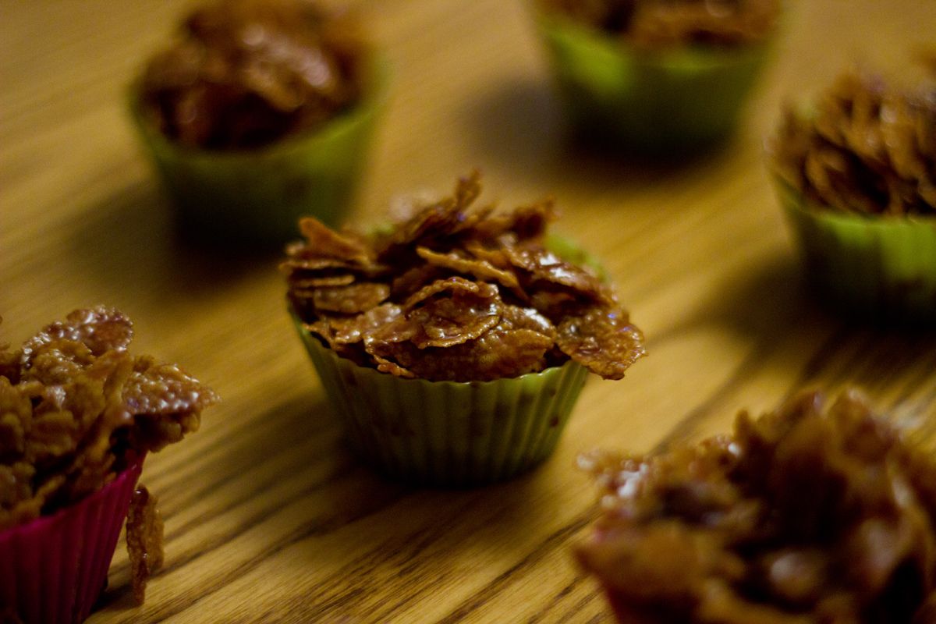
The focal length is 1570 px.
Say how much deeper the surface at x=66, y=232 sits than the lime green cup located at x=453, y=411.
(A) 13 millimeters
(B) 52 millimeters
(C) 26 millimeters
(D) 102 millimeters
D

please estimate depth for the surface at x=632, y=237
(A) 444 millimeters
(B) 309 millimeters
A

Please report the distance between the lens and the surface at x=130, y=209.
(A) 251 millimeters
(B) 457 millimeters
B

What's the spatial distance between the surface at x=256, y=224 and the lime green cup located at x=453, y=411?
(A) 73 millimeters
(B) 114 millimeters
B

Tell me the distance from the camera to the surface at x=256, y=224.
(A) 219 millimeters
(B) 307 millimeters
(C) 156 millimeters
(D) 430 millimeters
D

